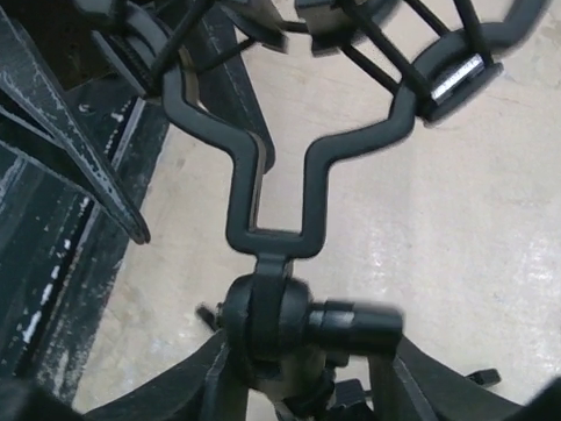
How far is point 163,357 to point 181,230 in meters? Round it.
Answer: They're about 0.08 metres apart.
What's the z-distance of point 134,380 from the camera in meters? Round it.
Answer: Its depth is about 0.30 metres.
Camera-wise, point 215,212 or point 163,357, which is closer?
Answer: Point 163,357.
